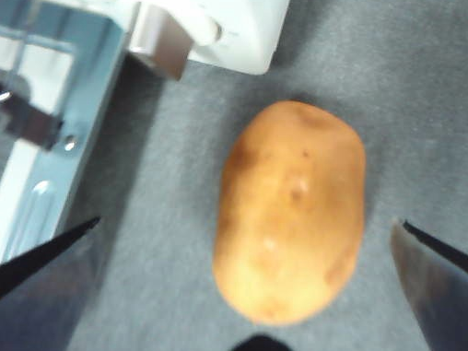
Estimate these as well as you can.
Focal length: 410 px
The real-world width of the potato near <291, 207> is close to 6.1 centimeters.
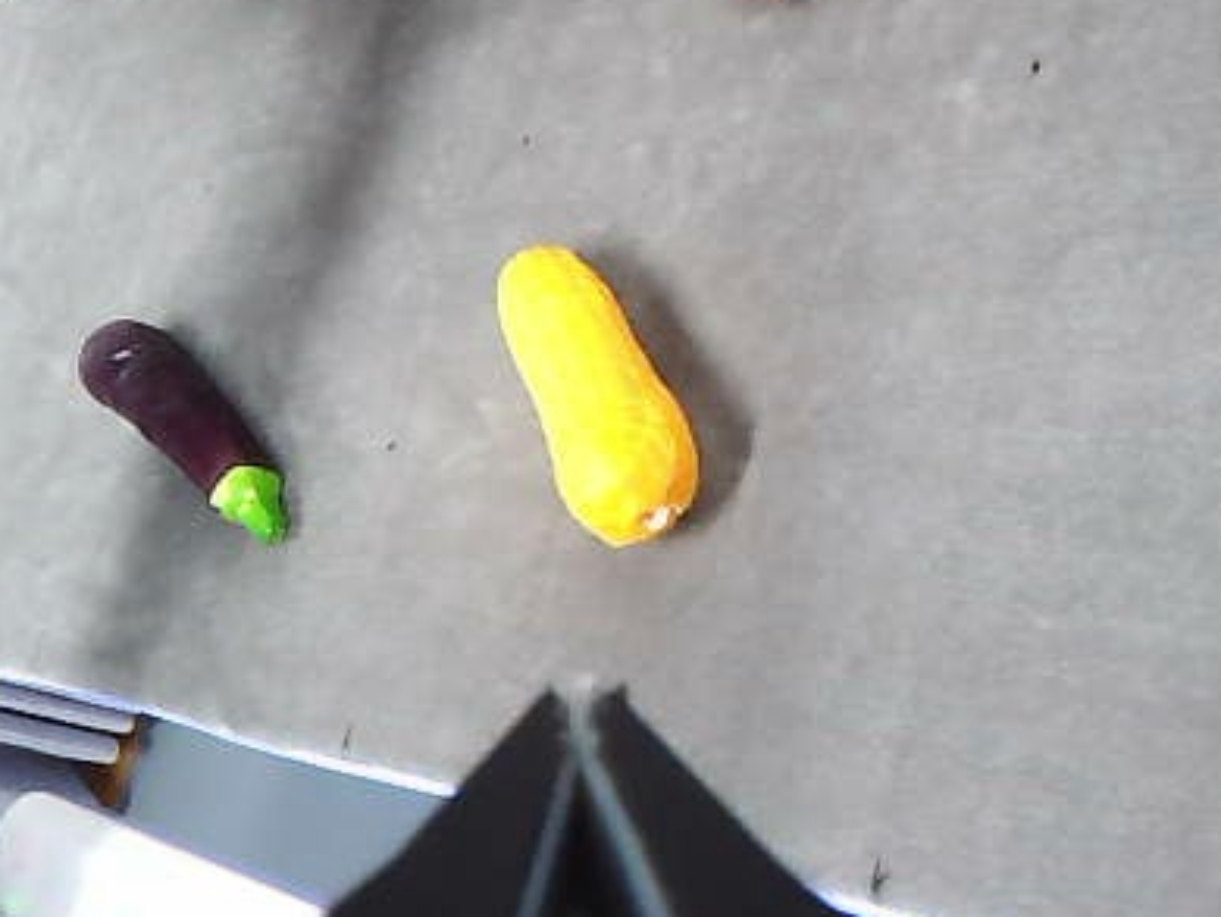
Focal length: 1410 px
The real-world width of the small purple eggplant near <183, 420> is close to 4.0 centimeters.
